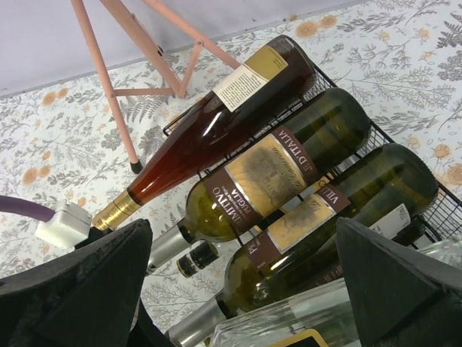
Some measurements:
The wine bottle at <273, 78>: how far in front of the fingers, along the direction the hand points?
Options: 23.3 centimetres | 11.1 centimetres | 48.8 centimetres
23.3 centimetres

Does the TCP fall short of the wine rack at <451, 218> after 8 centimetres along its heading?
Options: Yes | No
Yes

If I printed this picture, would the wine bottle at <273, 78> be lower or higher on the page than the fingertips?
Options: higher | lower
higher

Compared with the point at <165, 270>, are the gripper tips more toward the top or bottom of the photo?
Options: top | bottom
top

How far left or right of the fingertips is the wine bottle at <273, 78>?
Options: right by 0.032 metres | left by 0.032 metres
right by 0.032 metres

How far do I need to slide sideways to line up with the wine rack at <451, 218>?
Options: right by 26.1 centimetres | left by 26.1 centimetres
right by 26.1 centimetres

